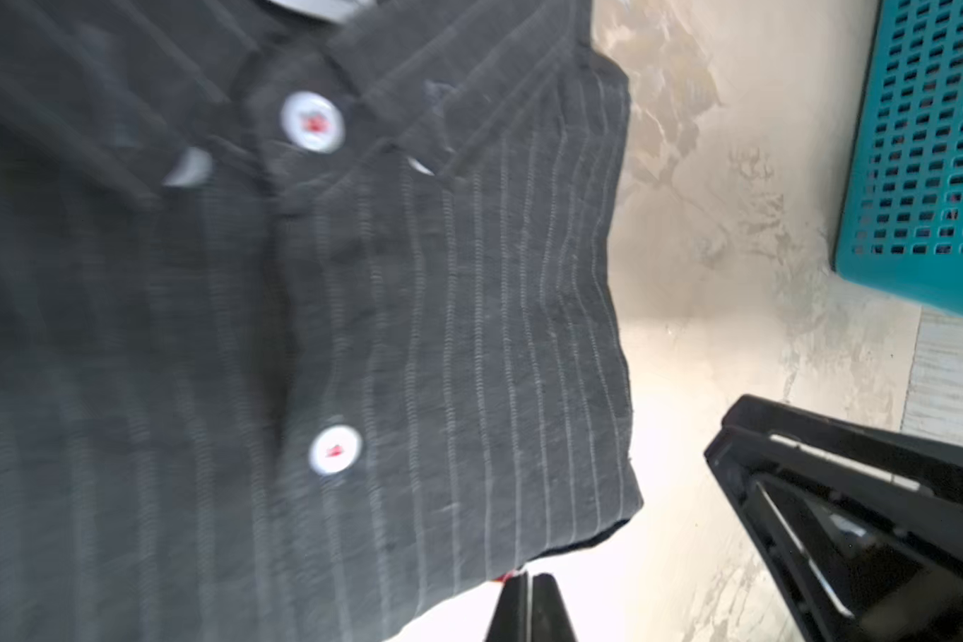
Query: To slide the cloth at pixel <130, 334> to the horizontal centre of the photo, which way should it move, right or left?
Result: Right.
Query: If the gripper swept sideways toward the white button at pixel <314, 125>, which of its sides, left or right, would the gripper reach last, as seen from the camera?
Result: Left.
